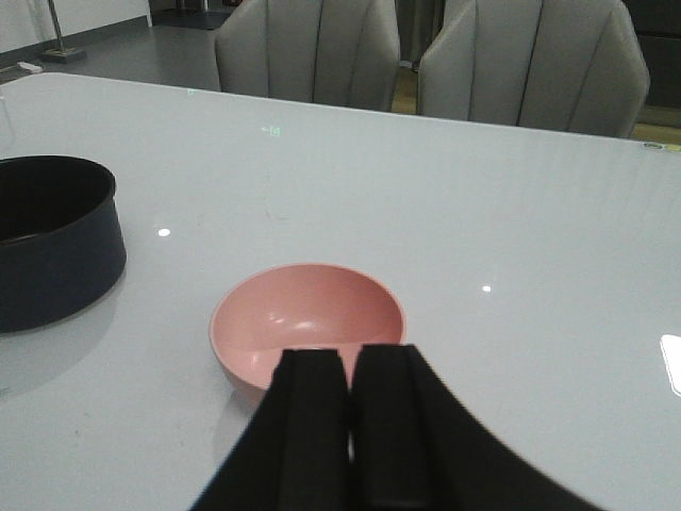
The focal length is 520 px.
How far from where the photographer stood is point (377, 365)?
106mm

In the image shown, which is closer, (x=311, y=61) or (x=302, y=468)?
(x=302, y=468)

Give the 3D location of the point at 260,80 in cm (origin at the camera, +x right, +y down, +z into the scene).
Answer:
(-20.2, -42.2, 136.6)

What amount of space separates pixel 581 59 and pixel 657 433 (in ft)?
3.203

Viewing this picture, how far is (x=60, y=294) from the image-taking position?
42.0 centimetres

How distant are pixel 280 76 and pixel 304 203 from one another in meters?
0.862

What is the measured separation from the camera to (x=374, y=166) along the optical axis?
0.704 metres

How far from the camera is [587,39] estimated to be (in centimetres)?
111.2

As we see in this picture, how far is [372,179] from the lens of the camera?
0.673 meters

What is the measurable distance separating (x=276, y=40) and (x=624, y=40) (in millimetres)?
793

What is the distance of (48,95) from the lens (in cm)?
93.3

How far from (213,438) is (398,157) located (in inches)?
19.22

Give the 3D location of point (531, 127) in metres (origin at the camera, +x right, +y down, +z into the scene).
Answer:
(0.446, -0.266, 1.215)

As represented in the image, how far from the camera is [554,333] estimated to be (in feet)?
1.427

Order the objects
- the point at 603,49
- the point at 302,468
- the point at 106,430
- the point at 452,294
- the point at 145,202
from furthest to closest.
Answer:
1. the point at 603,49
2. the point at 145,202
3. the point at 452,294
4. the point at 106,430
5. the point at 302,468

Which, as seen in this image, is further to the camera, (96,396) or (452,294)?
(452,294)

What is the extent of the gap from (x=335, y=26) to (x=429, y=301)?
1.033m

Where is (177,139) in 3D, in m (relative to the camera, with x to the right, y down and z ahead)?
(-0.236, -0.151, 0.774)

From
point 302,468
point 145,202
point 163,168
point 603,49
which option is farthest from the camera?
point 603,49

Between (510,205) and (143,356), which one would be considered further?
(510,205)

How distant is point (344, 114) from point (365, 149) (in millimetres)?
149

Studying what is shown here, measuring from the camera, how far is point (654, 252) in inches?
21.21

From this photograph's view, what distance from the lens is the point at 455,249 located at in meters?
0.538
